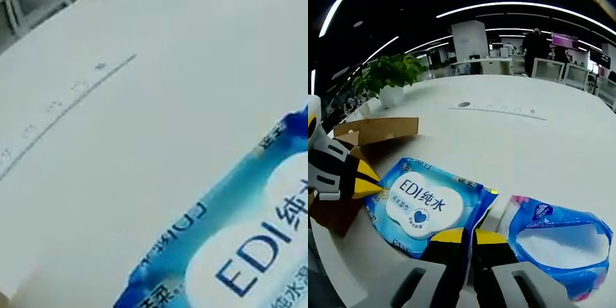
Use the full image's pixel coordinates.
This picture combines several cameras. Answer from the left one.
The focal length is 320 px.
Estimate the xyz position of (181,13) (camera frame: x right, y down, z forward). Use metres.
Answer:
(0.033, -0.226, 0.471)

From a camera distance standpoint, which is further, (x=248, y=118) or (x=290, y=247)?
(x=248, y=118)

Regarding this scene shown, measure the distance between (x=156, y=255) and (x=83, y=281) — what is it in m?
0.08

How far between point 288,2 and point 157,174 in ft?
1.11

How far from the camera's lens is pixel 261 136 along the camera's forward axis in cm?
22.6

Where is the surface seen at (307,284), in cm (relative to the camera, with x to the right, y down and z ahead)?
(6.3, 5.3, 11.2)

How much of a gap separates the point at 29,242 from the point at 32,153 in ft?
0.40

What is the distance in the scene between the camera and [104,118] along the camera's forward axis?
1.054 feet

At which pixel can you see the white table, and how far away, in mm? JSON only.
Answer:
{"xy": [104, 97], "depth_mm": 353}

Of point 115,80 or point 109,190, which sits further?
point 115,80

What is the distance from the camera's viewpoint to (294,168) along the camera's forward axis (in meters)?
0.15

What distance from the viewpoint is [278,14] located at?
0.37 m

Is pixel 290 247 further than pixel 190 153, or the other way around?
pixel 190 153

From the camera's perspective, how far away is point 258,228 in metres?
0.14

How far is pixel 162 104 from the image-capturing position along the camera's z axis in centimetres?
29.9

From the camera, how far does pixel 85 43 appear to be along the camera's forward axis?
52.9cm

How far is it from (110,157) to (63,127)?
100 mm

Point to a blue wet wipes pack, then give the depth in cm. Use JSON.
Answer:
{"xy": [288, 251], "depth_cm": 12.5}

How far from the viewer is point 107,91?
0.36 meters
